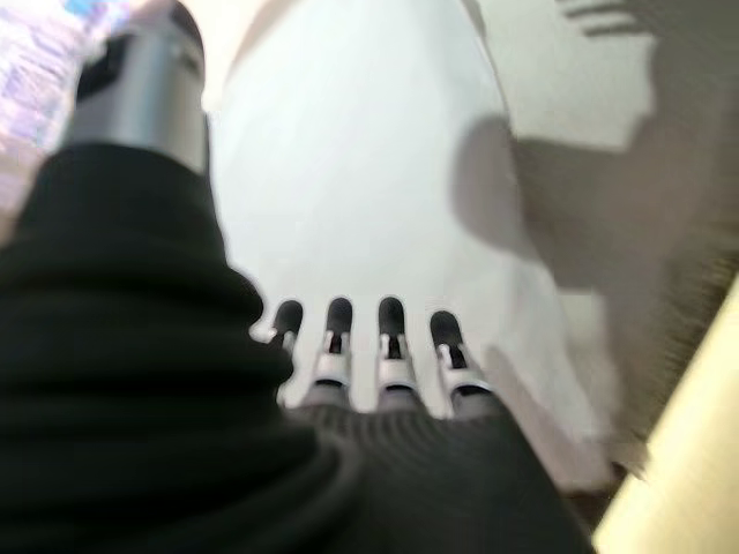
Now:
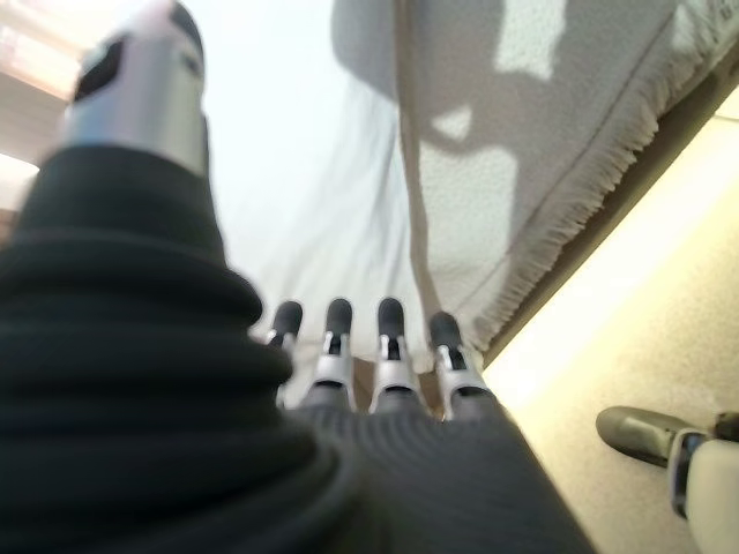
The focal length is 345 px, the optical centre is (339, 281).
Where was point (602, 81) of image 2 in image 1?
[693, 143]
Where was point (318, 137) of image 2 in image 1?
[424, 240]
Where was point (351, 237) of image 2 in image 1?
[485, 334]
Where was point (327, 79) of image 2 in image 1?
[422, 187]
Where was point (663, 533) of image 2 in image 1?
out of view
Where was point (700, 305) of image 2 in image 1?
out of view
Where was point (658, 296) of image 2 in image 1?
out of view
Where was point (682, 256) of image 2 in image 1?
out of view
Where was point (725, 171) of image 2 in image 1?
out of view
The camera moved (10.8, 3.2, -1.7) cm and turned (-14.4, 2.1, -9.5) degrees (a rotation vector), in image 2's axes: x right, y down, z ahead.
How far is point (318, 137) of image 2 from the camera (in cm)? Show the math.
Match in image 1: (424, 240)
Lens distortion: small
Corrected for the turn = (424, 240) rotated by (14.4, -2.1, 9.5) degrees = (429, 163)
Shift in x = 429 - 318 = 111 px
Pixels from centre = 429 - 339 = 90 px
Depth = (focal length * move right - pixels from centre * move ahead) / shift = (345 * 10.8 - 90 * (-1.7)) / 111 = (3726 - (-153)) / 111 = 3879 / 111 = 34.9 cm
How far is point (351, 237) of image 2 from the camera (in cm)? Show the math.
Match in image 1: (485, 334)
Lens distortion: small
Corrected for the turn = (485, 334) rotated by (14.4, -2.1, 9.5) degrees = (465, 269)
Shift in x = 465 - 351 = 114 px
Pixels from centre = 465 - 339 = 126 px
Depth = (focal length * move right - pixels from centre * move ahead) / shift = (345 * 10.8 - 126 * (-1.7)) / 114 = (3726 - (-214.2)) / 114 = 3940.2 / 114 = 34.6 cm
